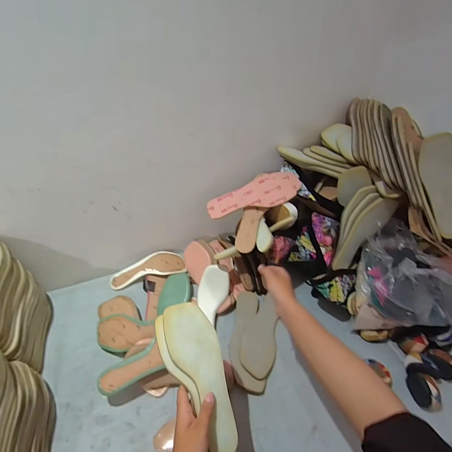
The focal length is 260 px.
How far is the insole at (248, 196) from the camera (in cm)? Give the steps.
Endpoints: (206, 207), (300, 180)
Real span ≈ 27.3 cm
Apparent span = √((300 − 206)² + (207 − 180)²) = 98 px
Depth = focal length × real span ÷ apparent span = 260 × 27.3 ÷ 98 = 72.4 cm
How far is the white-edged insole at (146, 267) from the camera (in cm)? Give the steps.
Endpoints: (109, 280), (183, 260)
Real span ≈ 23.2 cm
Apparent span = √((183 − 109)² + (280 − 260)²) = 77 px
Depth = focal length × real span ÷ apparent span = 260 × 23.2 ÷ 77 = 78.3 cm
